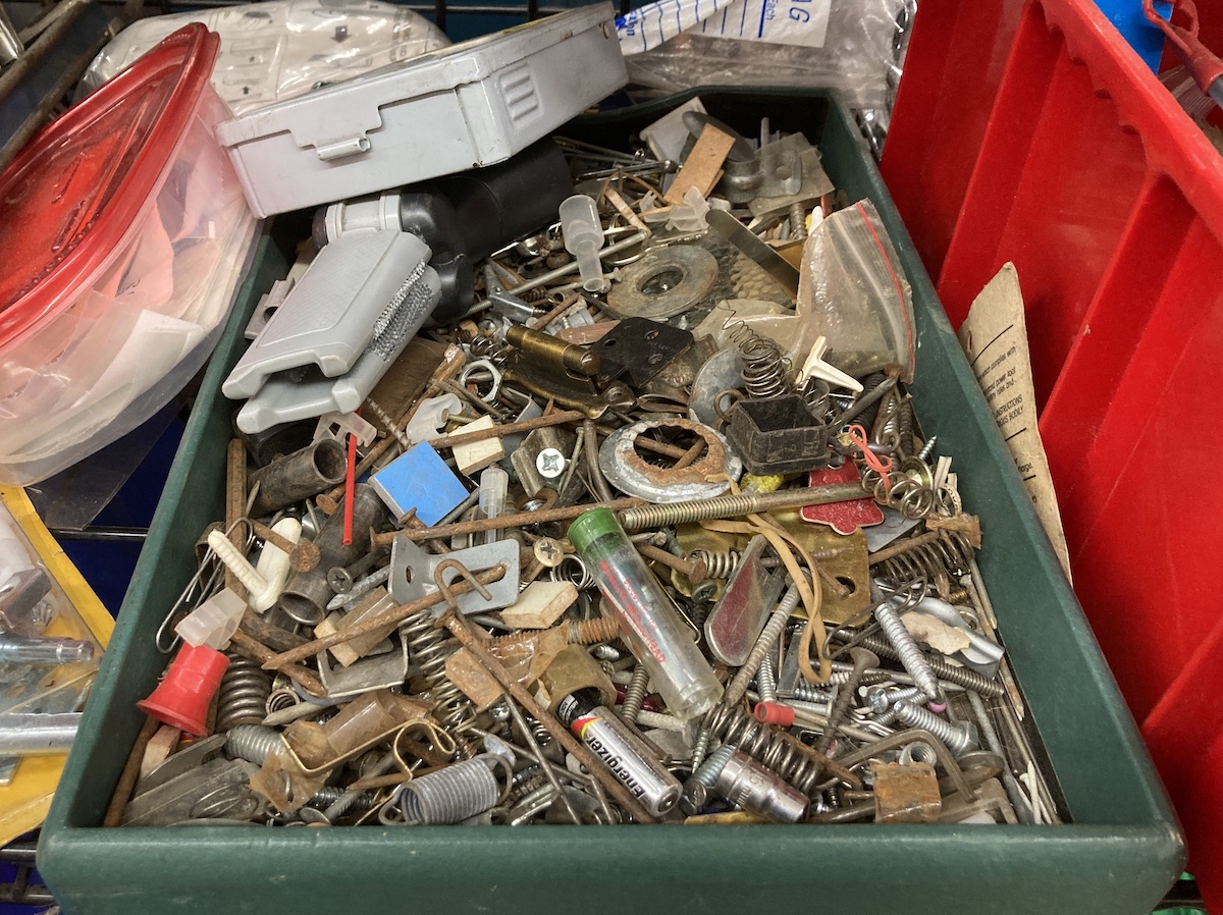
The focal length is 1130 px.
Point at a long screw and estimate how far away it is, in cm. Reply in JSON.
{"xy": [736, 505], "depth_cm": 33.9}
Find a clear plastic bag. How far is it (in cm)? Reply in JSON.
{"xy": [857, 293], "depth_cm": 39.4}
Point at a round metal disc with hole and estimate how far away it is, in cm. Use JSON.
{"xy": [668, 477], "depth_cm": 35.4}
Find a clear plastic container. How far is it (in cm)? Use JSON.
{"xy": [647, 616], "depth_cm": 32.0}
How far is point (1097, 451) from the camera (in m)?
0.318
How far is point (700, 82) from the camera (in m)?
0.520
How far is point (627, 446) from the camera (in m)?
0.366
